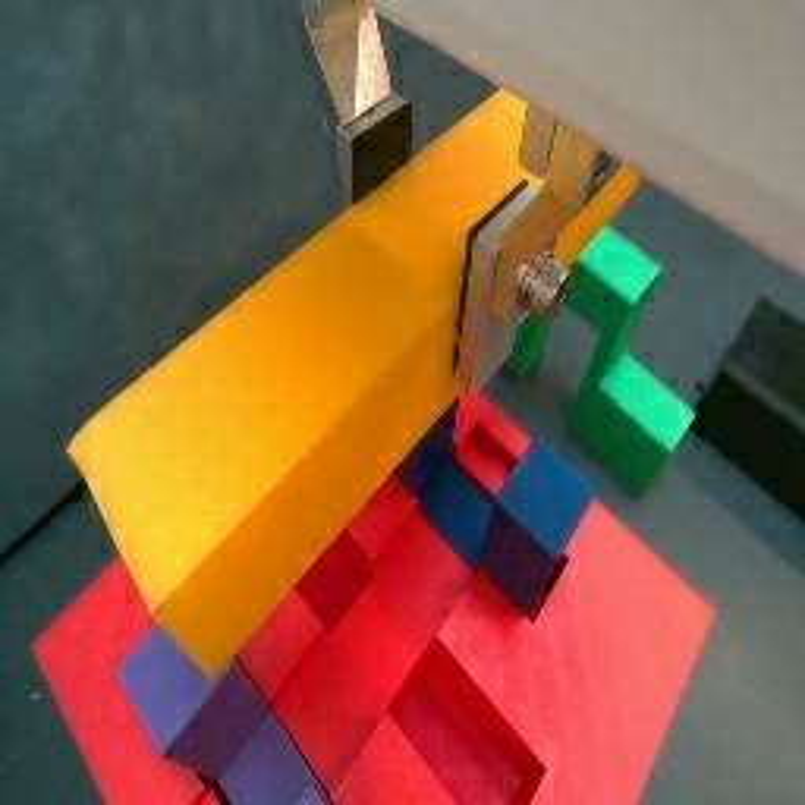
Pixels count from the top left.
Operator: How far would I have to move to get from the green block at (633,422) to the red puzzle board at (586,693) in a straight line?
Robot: ~0.130 meters
